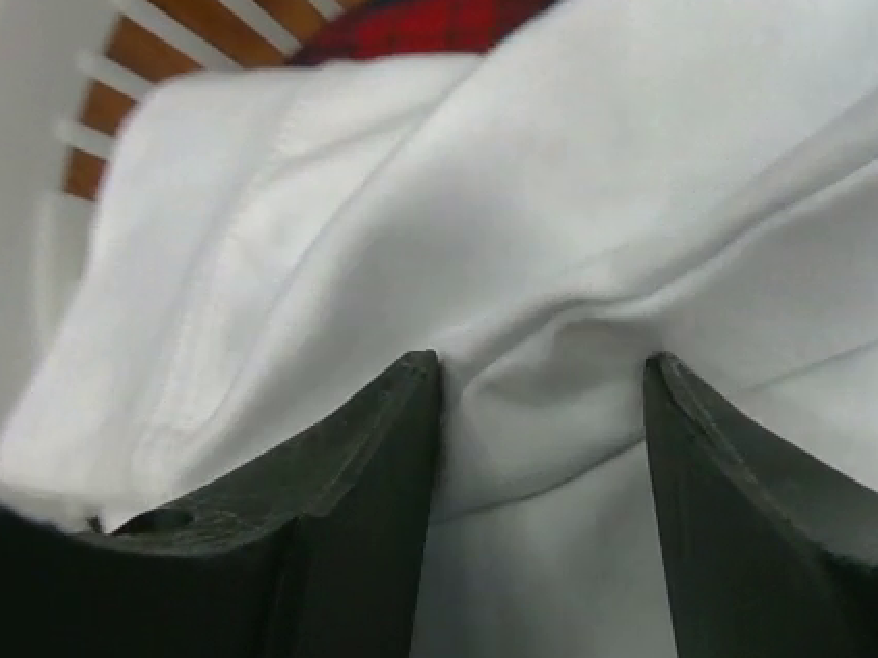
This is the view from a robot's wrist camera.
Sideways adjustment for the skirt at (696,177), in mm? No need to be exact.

27 mm right.

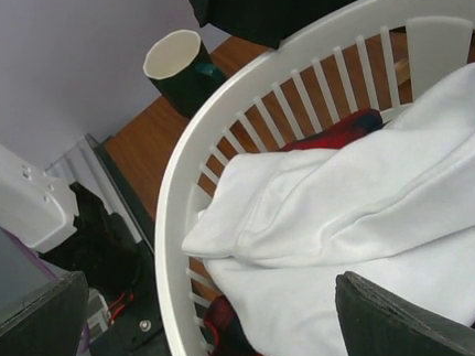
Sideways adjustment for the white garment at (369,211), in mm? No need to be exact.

98 mm right.

